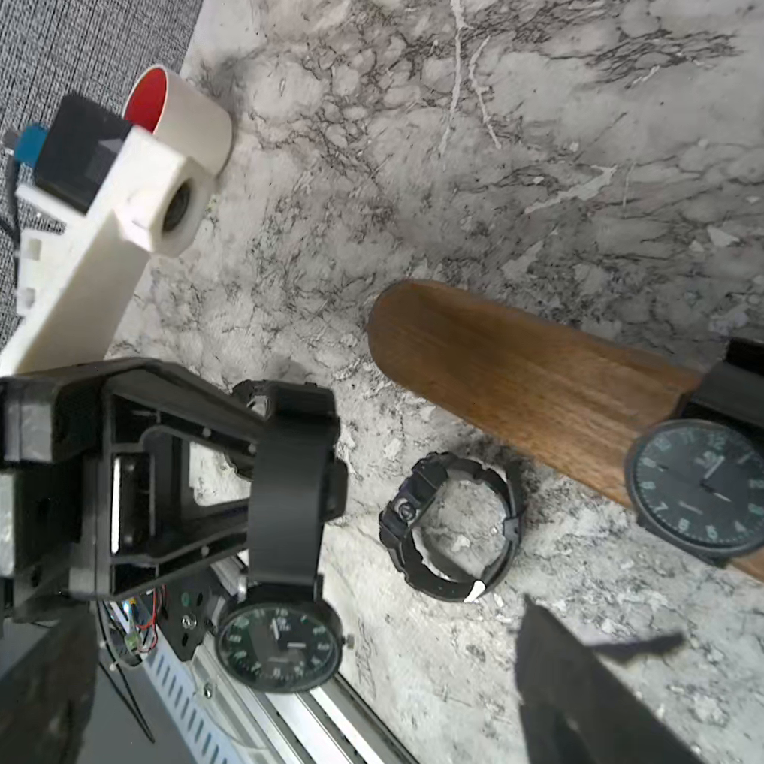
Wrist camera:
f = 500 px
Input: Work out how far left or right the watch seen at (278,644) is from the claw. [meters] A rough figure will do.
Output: left: 0.01 m
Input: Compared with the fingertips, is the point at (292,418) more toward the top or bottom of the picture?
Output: top
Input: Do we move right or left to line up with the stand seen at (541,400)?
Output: right
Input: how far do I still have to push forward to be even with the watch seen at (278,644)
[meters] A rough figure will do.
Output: 0.05 m
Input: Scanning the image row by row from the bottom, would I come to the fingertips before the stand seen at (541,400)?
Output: yes
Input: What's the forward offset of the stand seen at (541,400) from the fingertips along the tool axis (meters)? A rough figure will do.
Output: 0.11 m
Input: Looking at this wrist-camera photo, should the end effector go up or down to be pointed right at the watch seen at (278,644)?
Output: down
